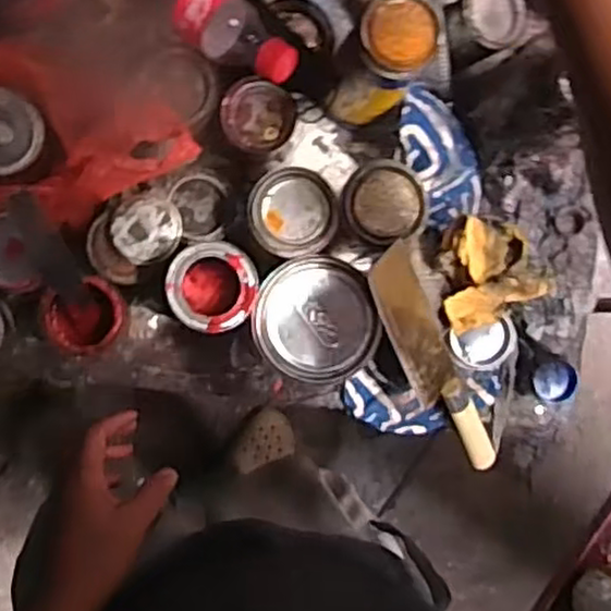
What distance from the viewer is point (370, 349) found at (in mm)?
631

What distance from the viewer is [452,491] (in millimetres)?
1530

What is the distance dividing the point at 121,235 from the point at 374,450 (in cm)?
96.6

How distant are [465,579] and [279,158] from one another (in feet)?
3.581

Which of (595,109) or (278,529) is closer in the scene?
(595,109)

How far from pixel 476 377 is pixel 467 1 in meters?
0.344

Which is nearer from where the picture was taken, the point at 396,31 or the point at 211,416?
the point at 396,31

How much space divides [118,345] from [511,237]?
1.234 ft

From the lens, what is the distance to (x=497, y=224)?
27.29 inches

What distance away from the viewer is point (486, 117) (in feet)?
2.253

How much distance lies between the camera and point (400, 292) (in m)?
0.639

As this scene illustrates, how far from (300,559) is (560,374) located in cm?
35.7

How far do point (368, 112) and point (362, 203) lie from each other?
133mm

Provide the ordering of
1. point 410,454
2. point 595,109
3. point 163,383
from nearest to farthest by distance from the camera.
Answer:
1. point 595,109
2. point 163,383
3. point 410,454

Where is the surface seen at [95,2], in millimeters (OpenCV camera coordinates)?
(-196, -281, 718)

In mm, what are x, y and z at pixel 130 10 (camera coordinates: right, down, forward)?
(-164, -275, 723)

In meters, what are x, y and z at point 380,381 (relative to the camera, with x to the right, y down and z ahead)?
(0.073, 0.075, 0.757)

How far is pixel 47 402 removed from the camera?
1.291 m

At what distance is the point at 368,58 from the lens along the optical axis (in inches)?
24.84

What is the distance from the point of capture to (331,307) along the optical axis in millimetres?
621

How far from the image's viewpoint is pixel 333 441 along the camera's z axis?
1490mm

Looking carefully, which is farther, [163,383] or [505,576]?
[505,576]

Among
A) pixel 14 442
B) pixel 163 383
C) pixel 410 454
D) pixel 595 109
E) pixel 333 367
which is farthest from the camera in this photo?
pixel 410 454
